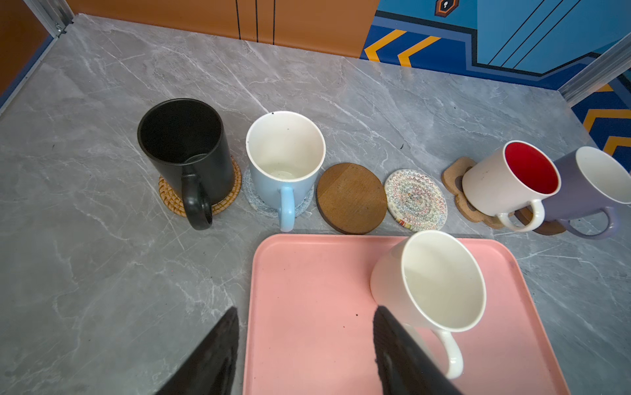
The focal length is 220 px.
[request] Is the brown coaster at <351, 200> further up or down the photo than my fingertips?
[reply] Up
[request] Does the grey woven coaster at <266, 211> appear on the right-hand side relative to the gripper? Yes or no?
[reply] No
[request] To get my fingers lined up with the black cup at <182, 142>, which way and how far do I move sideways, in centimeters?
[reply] 15.3 centimeters left
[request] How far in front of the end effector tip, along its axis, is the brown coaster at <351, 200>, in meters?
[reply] 0.225 meters
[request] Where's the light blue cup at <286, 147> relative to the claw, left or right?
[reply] Left
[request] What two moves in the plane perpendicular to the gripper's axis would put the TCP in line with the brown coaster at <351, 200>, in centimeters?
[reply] 6.8 centimeters right, 6.8 centimeters down
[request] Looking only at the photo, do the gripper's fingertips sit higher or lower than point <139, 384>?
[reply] Higher
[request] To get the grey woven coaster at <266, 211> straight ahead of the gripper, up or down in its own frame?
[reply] Down
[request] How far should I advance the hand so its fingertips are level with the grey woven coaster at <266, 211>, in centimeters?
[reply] 20.1 centimeters
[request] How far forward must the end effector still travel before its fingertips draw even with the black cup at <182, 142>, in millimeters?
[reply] 217 millimeters
